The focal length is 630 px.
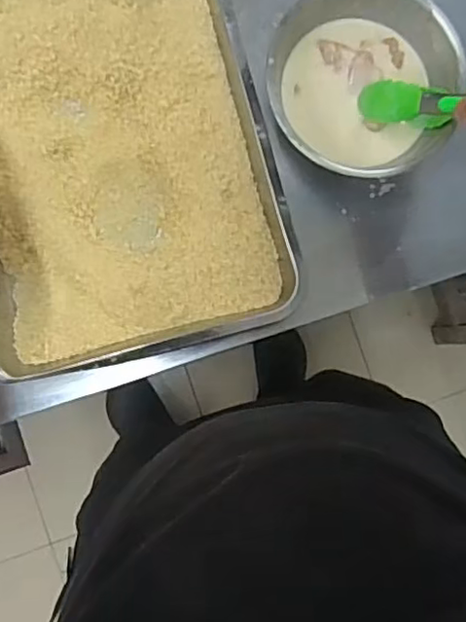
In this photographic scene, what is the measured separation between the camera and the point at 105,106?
0.583 m

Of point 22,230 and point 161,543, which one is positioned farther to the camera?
point 22,230

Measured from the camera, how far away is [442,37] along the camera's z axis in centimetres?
54.3

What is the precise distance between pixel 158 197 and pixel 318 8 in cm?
22.1

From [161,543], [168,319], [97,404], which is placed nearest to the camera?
[161,543]

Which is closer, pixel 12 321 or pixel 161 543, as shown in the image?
pixel 161 543

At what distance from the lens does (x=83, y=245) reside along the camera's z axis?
22.53 inches

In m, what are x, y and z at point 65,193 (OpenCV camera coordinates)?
(-0.154, -0.109, 0.578)

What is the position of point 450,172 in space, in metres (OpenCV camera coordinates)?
(0.220, -0.140, 0.626)

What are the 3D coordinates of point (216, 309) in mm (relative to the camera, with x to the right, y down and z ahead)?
(-15, -2, 565)

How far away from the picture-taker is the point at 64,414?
1.424m

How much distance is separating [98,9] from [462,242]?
16.25 inches

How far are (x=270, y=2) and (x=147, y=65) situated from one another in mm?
144

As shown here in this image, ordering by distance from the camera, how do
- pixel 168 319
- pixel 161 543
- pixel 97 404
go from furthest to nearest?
pixel 97 404, pixel 168 319, pixel 161 543

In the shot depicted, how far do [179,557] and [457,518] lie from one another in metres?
0.134

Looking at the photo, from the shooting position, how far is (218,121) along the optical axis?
0.566 metres

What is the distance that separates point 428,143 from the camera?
54.4cm

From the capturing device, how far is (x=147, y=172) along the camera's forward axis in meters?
0.588

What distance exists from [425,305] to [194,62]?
3.704 feet

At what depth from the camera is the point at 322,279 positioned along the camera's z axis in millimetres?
604

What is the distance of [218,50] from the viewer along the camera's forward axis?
1.856 ft

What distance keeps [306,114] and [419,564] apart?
411 mm
